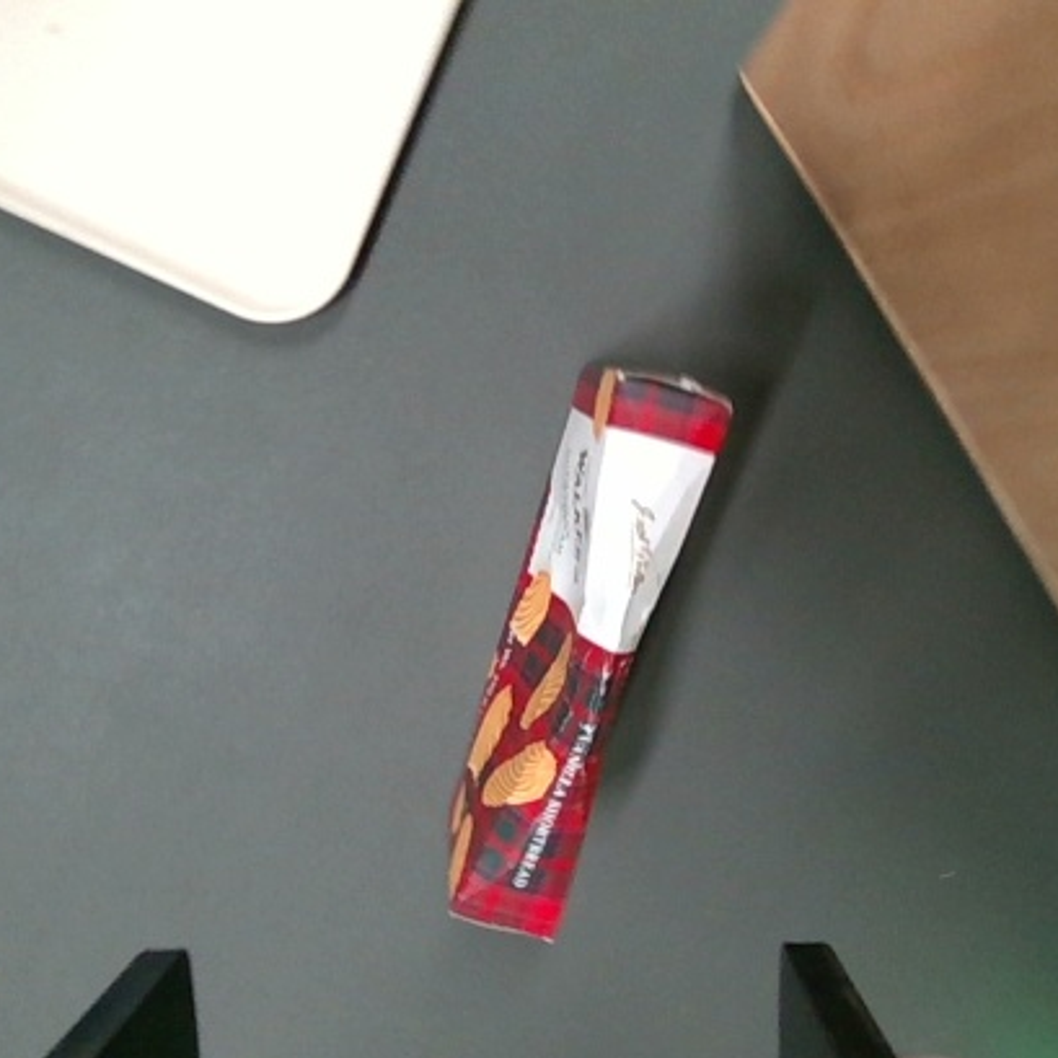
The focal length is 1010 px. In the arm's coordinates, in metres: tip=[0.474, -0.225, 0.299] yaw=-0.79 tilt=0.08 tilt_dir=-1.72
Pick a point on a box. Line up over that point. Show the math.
Box: at (588, 647)
Where the gripper would land: (490, 600)
Gap right in the picture ~ 0.034 m
Gap up in the picture ~ 0.003 m
Picture right, in the arm's axes = (cos(yaw), sin(yaw)) = (cos(-0.79), sin(-0.79)) = (0.704, -0.710)
Picture up, in the arm's axes = (-sin(yaw), cos(yaw)) = (0.710, 0.704)
Move = gap right * picture right + gap up * picture up = 0.034 * (0.704, -0.710) + 0.003 * (0.710, 0.704) = (0.026, -0.022) m
Target = tip + move = (0.474, -0.225) + (0.026, -0.022) = (0.500, -0.247) m
Distance to move = sqrt(0.026**2 + (-0.022)**2) = 0.034 m
Lined up to begin with (within 0.02 m)? 0.034 >= 0.02, so no
